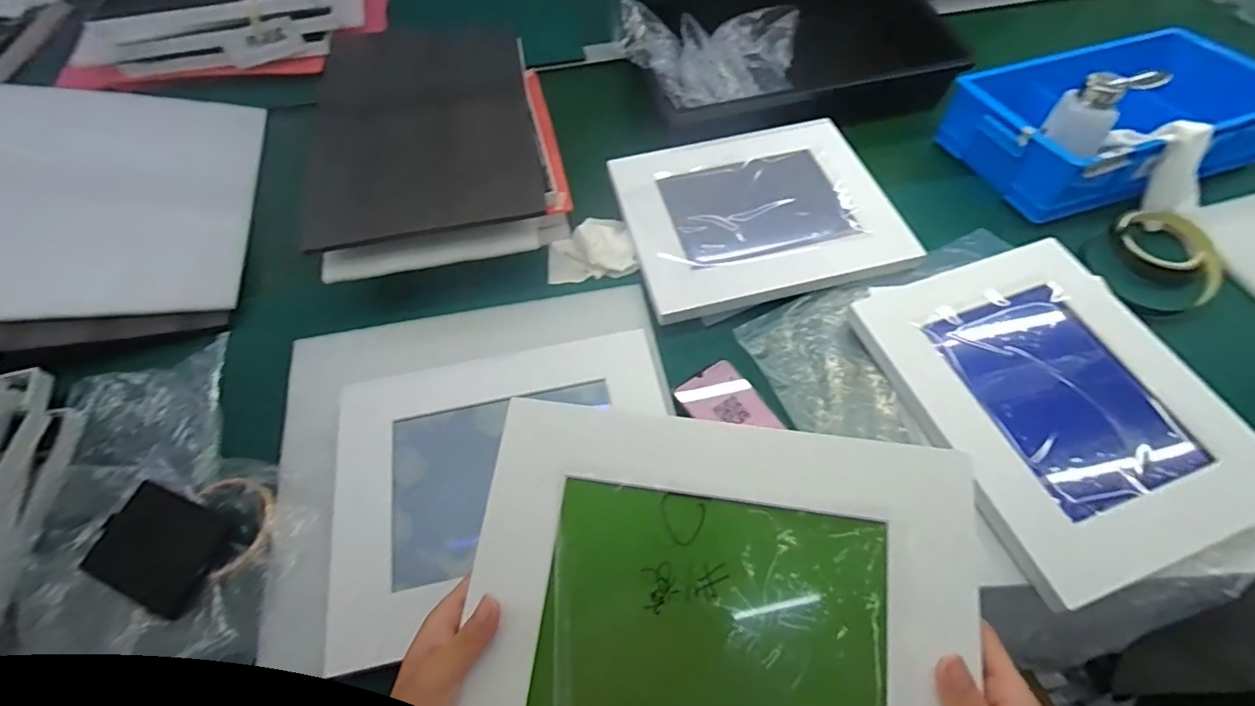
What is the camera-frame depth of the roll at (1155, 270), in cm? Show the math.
Opposite edges: (1118, 216), (1207, 303)
True size across the line of sight ≈ 13.8 cm
Size in the image = √((1207 − 1118)² + (303 − 216)²) = 124 px
Focal length ≈ 550 px
Depth = focal length × true size ÷ size in the image = 550 × 13.8 ÷ 124 = 61.2 cm
